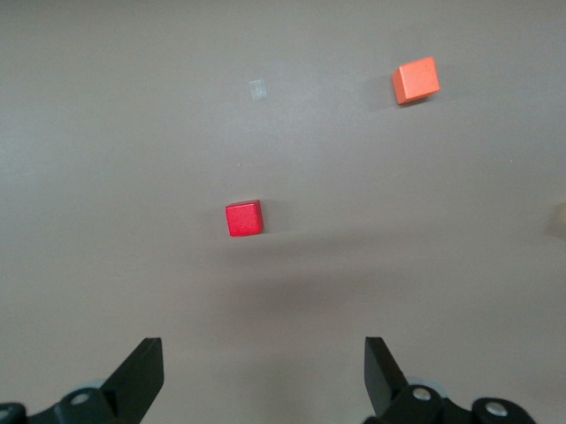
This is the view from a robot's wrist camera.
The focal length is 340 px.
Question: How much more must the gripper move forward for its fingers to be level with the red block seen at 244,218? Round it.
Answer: approx. 15 in

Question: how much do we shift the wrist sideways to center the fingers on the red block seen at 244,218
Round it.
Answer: left 2 in

